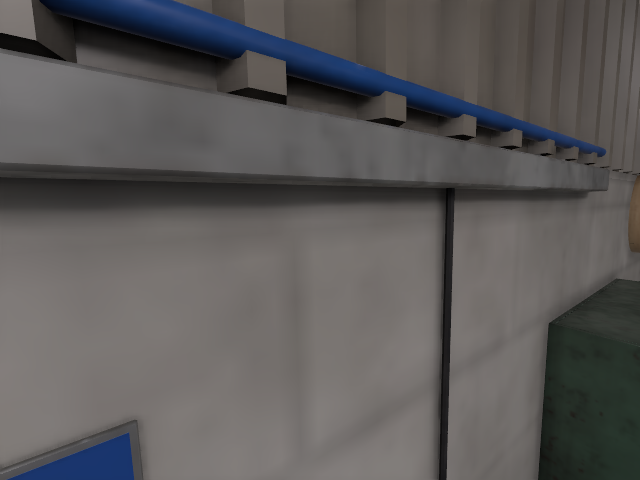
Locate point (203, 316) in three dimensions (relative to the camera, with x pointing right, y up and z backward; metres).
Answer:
(-0.085, -0.056, -0.215)

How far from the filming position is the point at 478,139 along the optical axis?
0.406 meters

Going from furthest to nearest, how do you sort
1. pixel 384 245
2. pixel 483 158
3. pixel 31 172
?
pixel 483 158 → pixel 384 245 → pixel 31 172

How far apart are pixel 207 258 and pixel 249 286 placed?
4.0 centimetres

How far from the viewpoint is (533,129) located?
444mm

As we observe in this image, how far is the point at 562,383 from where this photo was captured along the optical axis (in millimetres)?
621

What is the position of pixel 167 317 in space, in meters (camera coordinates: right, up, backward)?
(-0.104, -0.053, -0.201)

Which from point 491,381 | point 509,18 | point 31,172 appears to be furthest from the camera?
point 491,381

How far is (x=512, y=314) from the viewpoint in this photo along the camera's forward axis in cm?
52.7

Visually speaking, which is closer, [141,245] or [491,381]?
[141,245]

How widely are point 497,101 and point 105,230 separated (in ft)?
1.603

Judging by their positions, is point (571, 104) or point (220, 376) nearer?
point (220, 376)

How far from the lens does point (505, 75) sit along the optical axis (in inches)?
16.11

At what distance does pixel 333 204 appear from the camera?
27.5cm

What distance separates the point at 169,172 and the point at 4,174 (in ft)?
0.231

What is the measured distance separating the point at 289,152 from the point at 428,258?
0.244 metres

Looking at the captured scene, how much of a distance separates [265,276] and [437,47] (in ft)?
1.064

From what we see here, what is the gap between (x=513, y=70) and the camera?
40.5 centimetres

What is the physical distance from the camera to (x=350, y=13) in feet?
0.867

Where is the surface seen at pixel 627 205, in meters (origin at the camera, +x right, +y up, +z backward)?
(1.038, 0.116, -0.992)

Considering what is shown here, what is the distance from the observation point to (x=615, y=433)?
0.560m

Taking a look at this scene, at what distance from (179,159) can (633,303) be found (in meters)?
1.057

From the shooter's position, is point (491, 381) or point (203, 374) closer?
point (203, 374)
